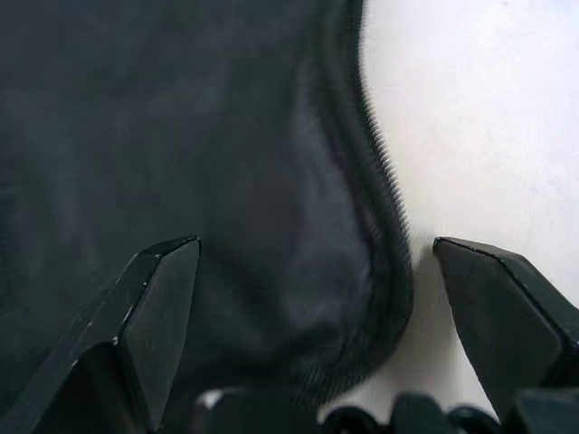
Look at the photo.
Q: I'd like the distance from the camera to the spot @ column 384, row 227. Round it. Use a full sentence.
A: Looking through the camera, the spot @ column 384, row 227 is about 10cm away.
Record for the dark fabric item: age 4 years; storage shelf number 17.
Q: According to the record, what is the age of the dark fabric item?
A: The recorded age of the dark fabric item is 4 years.
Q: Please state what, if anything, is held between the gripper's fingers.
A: Nothing appears to be gripped
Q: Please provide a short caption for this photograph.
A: Gripper above dark fabric with zipper-like edge
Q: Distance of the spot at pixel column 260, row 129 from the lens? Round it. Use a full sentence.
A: The distance from the camera to the spot at pixel column 260, row 129 comes out to 12cm.
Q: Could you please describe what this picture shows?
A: The picture shows two black gripper fingers over a dark, fabric-like item with a curved, toothed edge resembling a zipper, which lies on a pale surface.
